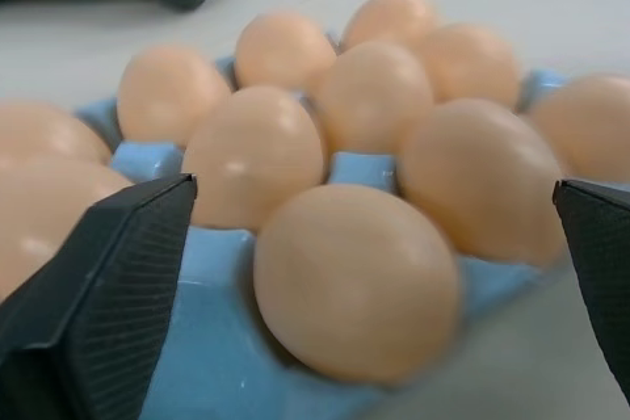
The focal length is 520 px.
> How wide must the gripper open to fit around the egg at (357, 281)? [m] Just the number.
0.046
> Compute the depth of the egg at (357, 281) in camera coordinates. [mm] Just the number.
105
